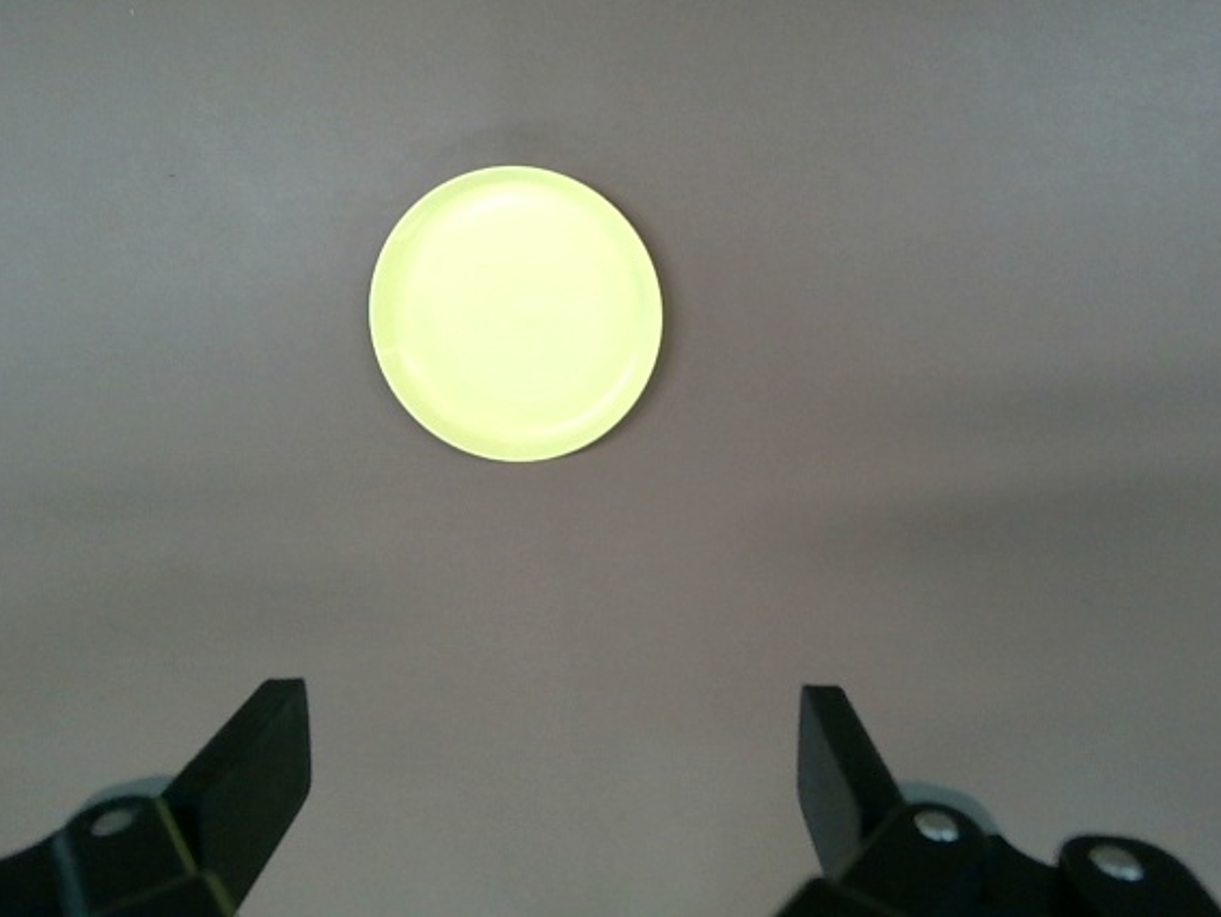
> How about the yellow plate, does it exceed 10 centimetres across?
yes
